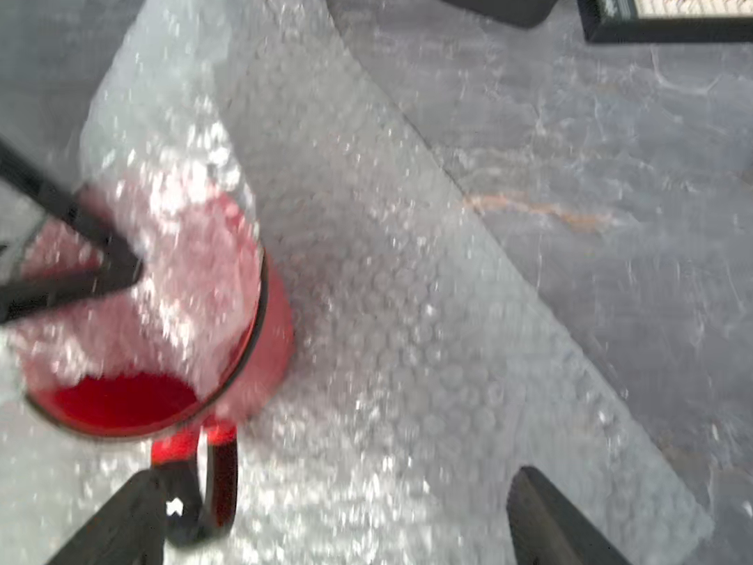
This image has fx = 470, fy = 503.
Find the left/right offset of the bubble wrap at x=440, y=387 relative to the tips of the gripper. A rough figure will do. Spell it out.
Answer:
forty-nine millimetres right
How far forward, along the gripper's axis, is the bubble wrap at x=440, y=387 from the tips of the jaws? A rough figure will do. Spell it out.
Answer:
one hundred fifteen millimetres
